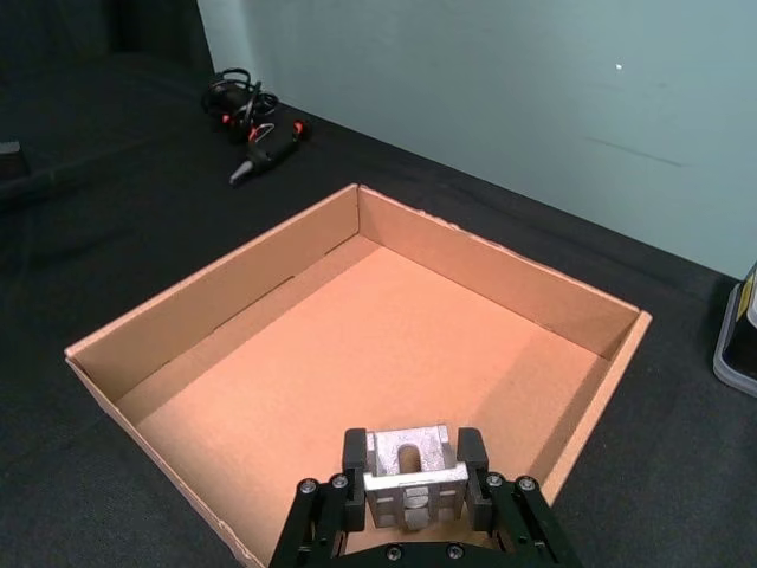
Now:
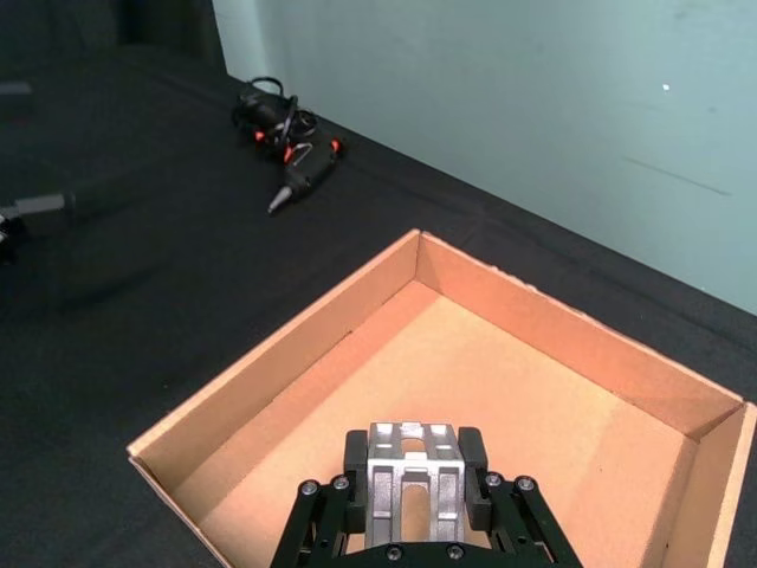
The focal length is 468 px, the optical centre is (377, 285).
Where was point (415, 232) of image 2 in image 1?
[353, 186]
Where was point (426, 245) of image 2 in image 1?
[364, 198]
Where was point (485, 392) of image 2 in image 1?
[412, 322]
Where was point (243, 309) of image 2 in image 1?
[197, 261]
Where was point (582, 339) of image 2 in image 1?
[501, 271]
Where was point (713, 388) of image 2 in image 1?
[616, 303]
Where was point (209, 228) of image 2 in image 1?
[175, 198]
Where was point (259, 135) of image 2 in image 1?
[225, 118]
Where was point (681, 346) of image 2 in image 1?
[608, 284]
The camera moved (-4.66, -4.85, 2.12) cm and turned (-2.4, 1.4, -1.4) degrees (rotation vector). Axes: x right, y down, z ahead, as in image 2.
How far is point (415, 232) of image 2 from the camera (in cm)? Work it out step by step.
Same point in image 1: (353, 186)
Lens distortion: small
Without the rotation = (353, 186) rotated by (2.4, -1.4, 1.4) degrees = (344, 164)
Shift in x = 344 - 415 = -71 px
Pixels from centre = 344 - 377 = -33 px
Depth = (focal length × move right - pixels from centre × move ahead) / shift = (468 × (-4.66) - (-33) × 2.12) / (-71) = (-2180.88 - (-69.96)) / (-71) = -2110.92 / (-71) = 29.7 cm
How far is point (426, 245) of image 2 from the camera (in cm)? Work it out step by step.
Same point in image 1: (364, 198)
Lens distortion: small
Without the rotation = (364, 198) rotated by (2.4, -1.4, 1.4) degrees = (355, 177)
Shift in x = 355 - 426 = -71 px
Pixels from centre = 355 - 377 = -22 px
Depth = (focal length × move right - pixels from centre × move ahead) / shift = (468 × (-4.66) - (-22) × 2.12) / (-71) = (-2180.88 - (-46.64)) / (-71) = -2134.24 / (-71) = 30.1 cm
